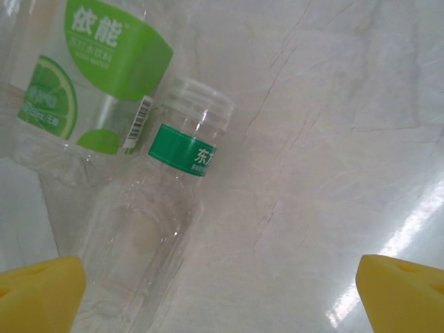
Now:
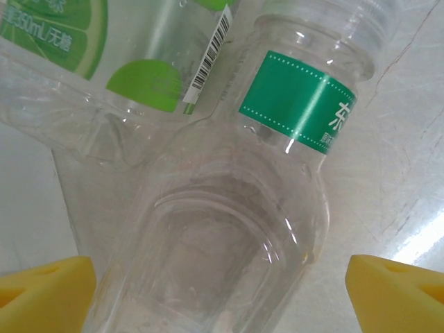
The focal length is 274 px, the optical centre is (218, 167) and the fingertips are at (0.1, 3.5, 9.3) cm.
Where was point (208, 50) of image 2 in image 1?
[136, 119]
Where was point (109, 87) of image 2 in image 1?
[78, 144]
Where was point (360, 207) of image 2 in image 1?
[243, 208]
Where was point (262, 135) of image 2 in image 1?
[162, 167]
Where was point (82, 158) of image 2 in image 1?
[62, 181]
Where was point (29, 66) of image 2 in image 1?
[34, 133]
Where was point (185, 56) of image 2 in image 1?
[120, 125]
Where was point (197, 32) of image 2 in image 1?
[126, 112]
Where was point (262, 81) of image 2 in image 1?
[160, 139]
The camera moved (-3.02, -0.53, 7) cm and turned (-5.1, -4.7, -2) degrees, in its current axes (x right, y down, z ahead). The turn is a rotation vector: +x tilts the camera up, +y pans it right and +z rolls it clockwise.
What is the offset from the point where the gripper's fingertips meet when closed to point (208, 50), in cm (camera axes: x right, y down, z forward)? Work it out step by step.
Same point in image 1: (136, 119)
Lens distortion: small
With the camera's turn undone = (136, 119) rotated by (5.1, 4.7, 2) degrees = (161, 92)
Disparity in x = 161 − 208 = -47 px
Pixels from centre = 161 − 218 = -57 px
Depth = (focal length × move right − pixels from centre × move ahead) / disparity = (274 × (-3.02) − (-57) × 7) / (-47) = (-827.48 − (-399)) / (-47) = -428.48 / (-47) = 9.1 cm
Right of the camera = (x − centre x) × depth / focal length = (208 − 218) × 9.1 / 274 = -0.3 cm
Down from the camera = (y − centre y) × depth / focal length = (50 − 167) × 9.1 / 274 = -3.9 cm
From the fingertips = (right, down, depth) − fingertips = (-0.3, -3.9, 9.1) − (0.1, 3.5, 9.3) = (-0.4, -7.4, -0.2) cm
Would the fingertips close on that exact spot? no
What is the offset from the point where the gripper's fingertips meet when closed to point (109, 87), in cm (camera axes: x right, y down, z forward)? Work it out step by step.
Same point in image 1: (78, 144)
Lens distortion: small
With the camera's turn undone = (78, 144) rotated by (5.1, 4.7, 2) degrees = (105, 116)
Disparity in y = 116 − 87 = 29 px
Pixels from centre = 116 − 167 = -51 px
Depth = (focal length × move down − pixels from centre × move ahead) / disparity = (274 × (-0.53) − (-51) × 7) / 29 = (-145.22 − (-357)) / 29 = 211.78 / 29 = 7.3 cm
Right of the camera = (x − centre x) × depth / focal length = (109 − 218) × 7.3 / 274 = -2.9 cm
Down from the camera = (y − centre y) × depth / focal length = (87 − 167) × 7.3 / 274 = -2.1 cm
From the fingertips = (right, down, depth) − fingertips = (-2.9, -2.1, 7.3) − (0.1, 3.5, 9.3) = (-3.0, -5.6, -2.0) cm
Would the fingertips close on that exact spot? no
